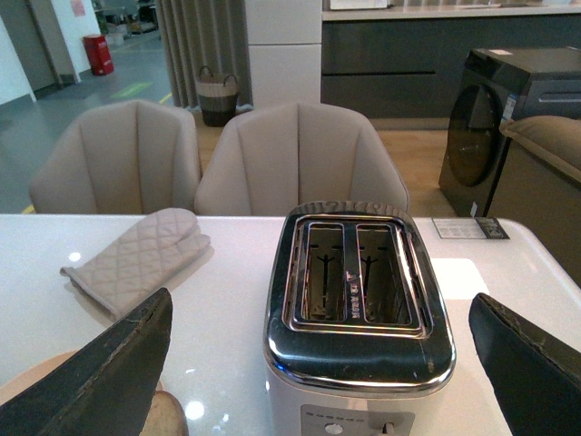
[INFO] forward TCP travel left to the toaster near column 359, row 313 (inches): 5.8
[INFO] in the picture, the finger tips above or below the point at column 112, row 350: above
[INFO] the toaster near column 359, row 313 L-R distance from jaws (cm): right: 4.8
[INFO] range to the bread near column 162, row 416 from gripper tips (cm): 34.6
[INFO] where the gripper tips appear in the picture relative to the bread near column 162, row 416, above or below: above
